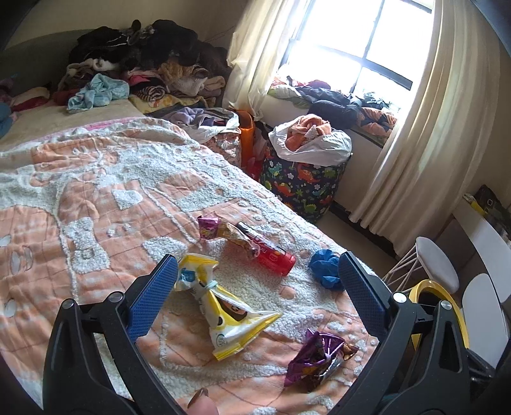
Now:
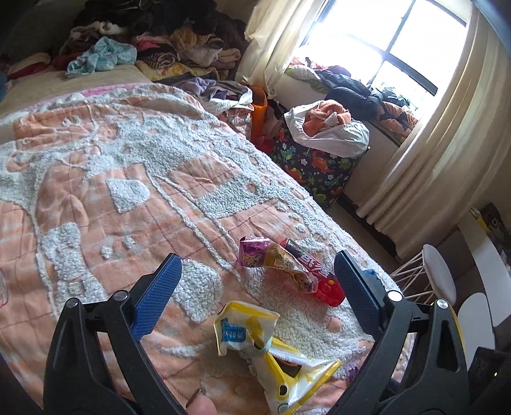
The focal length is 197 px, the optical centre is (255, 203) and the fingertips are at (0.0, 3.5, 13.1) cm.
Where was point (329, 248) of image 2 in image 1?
[285, 233]
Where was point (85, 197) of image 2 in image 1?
[96, 201]
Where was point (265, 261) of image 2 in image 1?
[217, 233]
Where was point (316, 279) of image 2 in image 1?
[262, 249]
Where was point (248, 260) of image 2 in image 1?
[205, 233]
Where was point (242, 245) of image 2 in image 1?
[199, 222]
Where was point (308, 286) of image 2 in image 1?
[252, 252]
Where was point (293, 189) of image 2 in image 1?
[257, 191]
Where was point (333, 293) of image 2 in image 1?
[280, 262]
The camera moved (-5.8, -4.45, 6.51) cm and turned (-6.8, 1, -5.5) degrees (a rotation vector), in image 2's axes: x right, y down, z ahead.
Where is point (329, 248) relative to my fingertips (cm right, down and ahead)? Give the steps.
Match in image 1: (285, 233)
Lens distortion: too large to triangulate
Depth ≈ 23.8 cm
Right of the camera ≈ 9.6 cm
Down from the camera ≈ 5.9 cm
From the fingertips = (right, down, depth) - fingertips = (9.6, 5.9, 23.8) - (0.0, 3.5, 13.1) = (9.6, 2.4, 10.7) cm
Between the fingers? no
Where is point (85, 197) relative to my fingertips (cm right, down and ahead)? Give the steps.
Match in image 1: (96, 201)
Lens distortion: too large to triangulate
Depth ≈ 14.8 cm
Right of the camera ≈ -17.6 cm
Down from the camera ≈ -0.6 cm
From the fingertips = (right, down, depth) - fingertips = (-17.6, -0.6, 14.8) - (0.0, 3.5, 13.1) = (-17.6, -4.1, 1.7) cm
Between the fingers? no
